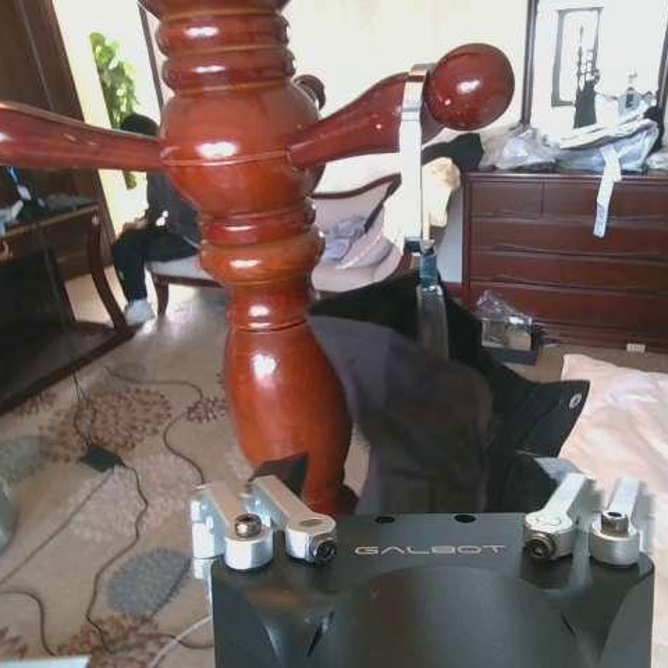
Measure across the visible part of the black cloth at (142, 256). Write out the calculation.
Real span ≈ 42.6 cm
Edges: (118, 279), (171, 232)
Apparent span = √((171 - 118)² + (279 - 232)²) = 71 px
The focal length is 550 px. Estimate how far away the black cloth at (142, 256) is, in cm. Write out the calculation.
Depth = focal length × real span / apparent span = 550 × 42.6 / 71 = 330.0 cm
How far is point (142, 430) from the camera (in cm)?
241.5
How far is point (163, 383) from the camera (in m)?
2.784
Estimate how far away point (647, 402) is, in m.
1.337
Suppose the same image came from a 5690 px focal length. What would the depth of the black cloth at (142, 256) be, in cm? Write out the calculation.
Depth = focal length × real span / apparent span = 5690 × 42.6 / 71 = 3414.0 cm
